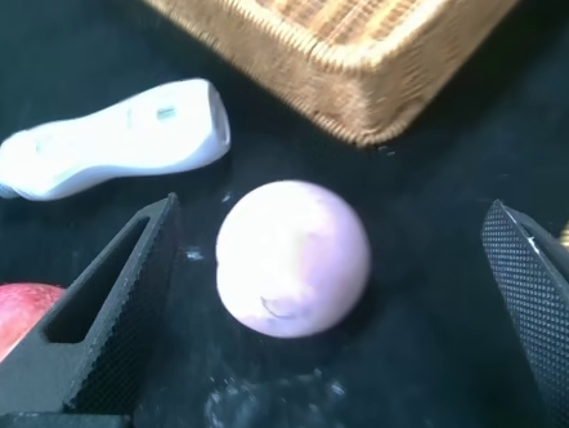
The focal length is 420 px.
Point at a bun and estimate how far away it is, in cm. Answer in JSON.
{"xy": [292, 259], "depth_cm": 15.6}
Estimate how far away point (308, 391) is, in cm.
19.3
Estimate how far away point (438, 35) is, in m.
0.18
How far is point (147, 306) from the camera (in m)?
0.10
